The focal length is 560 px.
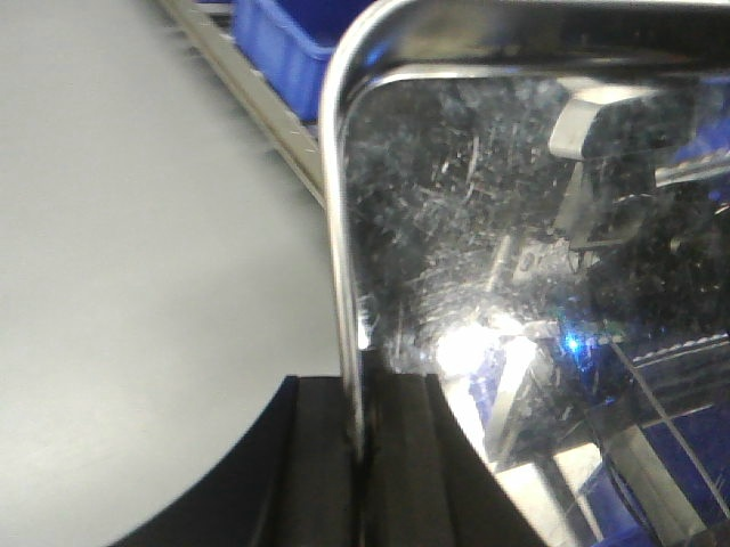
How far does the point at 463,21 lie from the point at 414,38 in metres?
0.013

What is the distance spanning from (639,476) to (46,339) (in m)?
1.054

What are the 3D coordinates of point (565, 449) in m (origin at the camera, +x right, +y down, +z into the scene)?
(0.063, 0.059, 0.166)

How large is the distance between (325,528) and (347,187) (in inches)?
3.41

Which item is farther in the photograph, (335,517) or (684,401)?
(684,401)

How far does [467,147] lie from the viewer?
0.513 feet

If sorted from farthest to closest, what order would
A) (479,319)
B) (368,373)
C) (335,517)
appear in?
(479,319) > (368,373) > (335,517)

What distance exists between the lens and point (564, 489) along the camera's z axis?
168 millimetres

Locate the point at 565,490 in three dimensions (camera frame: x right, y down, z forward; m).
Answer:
(0.064, 0.071, 0.168)

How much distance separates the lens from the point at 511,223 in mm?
159

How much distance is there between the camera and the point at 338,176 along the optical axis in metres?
0.121

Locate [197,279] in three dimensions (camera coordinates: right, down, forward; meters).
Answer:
(-0.300, 0.061, 1.131)

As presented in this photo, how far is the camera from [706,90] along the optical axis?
0.598 feet

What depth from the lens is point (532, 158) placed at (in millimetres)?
161

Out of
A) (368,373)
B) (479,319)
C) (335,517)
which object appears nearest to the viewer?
(335,517)

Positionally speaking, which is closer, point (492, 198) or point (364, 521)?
point (364, 521)

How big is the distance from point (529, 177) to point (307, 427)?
0.333ft

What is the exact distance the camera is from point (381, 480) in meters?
0.080

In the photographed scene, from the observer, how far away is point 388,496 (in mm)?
77

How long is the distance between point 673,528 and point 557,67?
15.1cm

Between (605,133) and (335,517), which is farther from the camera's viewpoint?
(605,133)

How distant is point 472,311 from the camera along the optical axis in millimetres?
155

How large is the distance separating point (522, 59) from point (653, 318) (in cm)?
8.9
